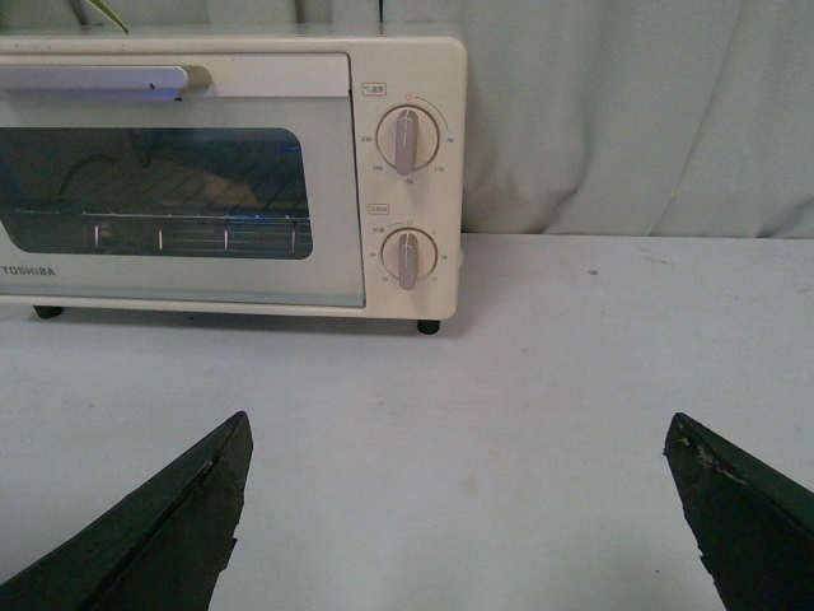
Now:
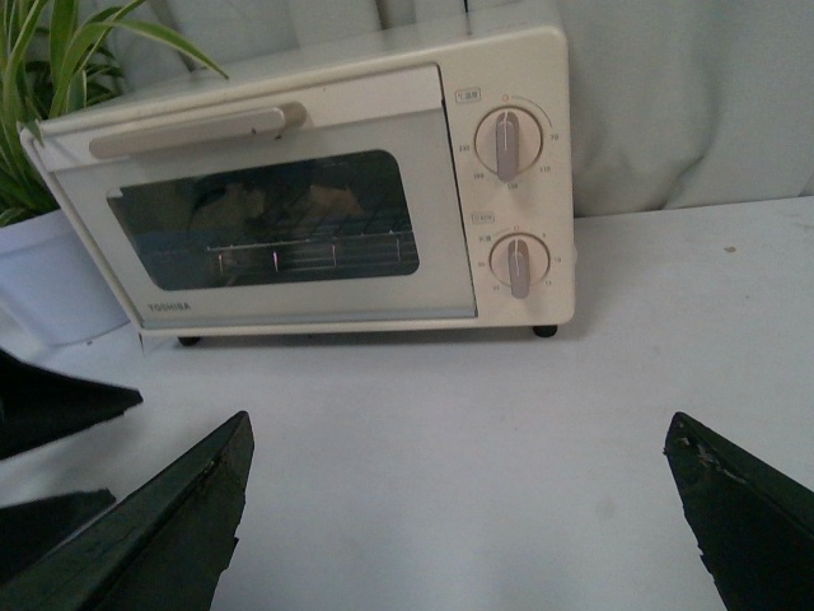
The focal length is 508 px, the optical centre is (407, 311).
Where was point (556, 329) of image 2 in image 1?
[438, 325]
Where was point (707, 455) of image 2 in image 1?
on the gripper
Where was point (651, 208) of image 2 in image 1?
[531, 231]
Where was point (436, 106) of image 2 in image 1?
[343, 94]
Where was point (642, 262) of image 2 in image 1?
[520, 277]
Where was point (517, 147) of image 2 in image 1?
[415, 144]
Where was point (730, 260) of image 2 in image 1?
[592, 281]
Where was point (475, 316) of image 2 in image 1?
[362, 306]
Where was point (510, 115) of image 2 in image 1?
[411, 113]
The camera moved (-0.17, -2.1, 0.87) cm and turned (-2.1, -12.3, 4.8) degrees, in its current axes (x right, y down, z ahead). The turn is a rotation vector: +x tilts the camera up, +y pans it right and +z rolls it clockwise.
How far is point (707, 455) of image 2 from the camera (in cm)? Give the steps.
Same point in image 1: it moves with the camera, so can't triangulate
Depth ~ 8.6 cm
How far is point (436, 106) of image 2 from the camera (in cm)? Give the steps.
Same point in image 1: (343, 94)
Lens distortion: small
Corrected for the turn = (343, 94) rotated by (2.1, 12.3, -4.8) degrees = (433, 75)
Shift in y = 75 - 106 = -31 px
Pixels from centre = 75 - 311 = -236 px
Depth = (focal length * move down - pixels from centre * move ahead) / shift = (508 * (-2.1) - (-236) * 0.87) / (-31) = (-1066.8 - (-205.32)) / (-31) = -861.48 / (-31) = 27.8 cm
